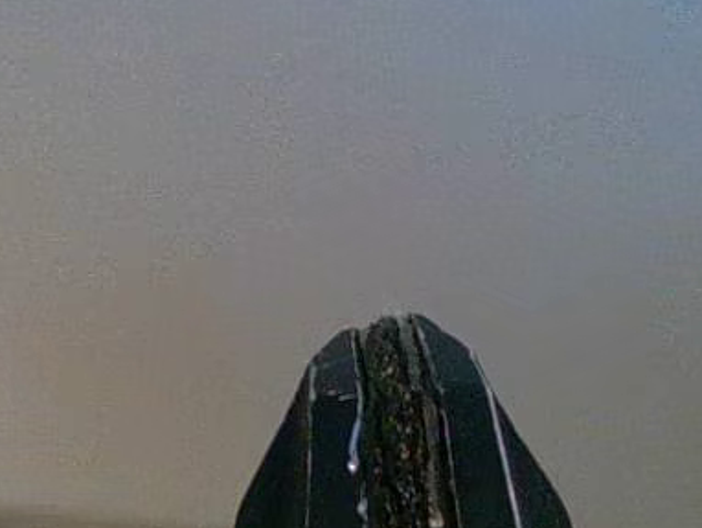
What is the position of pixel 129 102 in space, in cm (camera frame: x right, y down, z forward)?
(-12.6, -9.2, 41.7)

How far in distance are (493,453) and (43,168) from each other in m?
0.445

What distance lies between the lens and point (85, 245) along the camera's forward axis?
50.3 centimetres

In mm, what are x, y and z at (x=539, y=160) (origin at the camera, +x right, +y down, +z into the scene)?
(100, -55, 408)

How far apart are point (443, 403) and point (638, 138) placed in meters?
0.347

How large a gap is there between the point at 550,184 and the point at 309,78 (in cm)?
14.4

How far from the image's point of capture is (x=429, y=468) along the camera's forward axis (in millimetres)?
76

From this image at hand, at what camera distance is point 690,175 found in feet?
1.325

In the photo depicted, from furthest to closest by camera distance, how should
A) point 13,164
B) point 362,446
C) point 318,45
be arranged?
point 13,164
point 318,45
point 362,446

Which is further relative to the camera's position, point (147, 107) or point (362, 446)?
point (147, 107)

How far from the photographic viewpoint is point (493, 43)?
36.6 centimetres

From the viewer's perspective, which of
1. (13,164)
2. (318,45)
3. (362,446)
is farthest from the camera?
(13,164)

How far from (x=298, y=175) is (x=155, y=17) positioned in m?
0.117

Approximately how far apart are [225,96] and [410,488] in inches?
14.14

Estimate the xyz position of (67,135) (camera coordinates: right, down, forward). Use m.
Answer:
(-0.172, -0.077, 0.440)

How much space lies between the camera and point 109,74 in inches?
16.03

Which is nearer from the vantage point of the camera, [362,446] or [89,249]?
[362,446]

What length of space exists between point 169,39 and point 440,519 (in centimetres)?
36.3

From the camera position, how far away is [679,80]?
36.8 cm

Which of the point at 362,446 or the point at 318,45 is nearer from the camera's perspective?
the point at 362,446

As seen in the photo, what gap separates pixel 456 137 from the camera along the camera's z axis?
1.326ft

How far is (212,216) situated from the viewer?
18.32 inches

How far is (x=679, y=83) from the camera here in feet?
1.210
